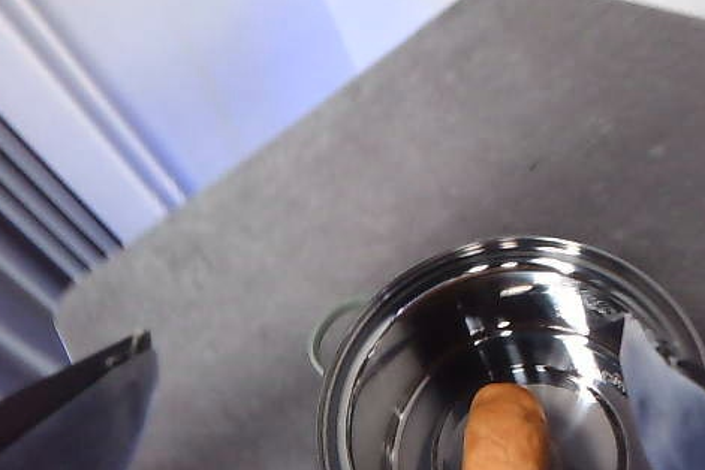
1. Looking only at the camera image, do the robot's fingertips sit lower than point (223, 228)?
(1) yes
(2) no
(1)
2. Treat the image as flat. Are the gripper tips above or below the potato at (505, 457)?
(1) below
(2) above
(2)
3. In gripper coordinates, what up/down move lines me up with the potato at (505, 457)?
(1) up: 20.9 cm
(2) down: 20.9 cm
(2)
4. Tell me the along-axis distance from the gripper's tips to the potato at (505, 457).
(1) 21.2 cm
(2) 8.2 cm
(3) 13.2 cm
(1)
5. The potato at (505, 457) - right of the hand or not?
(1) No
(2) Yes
(2)
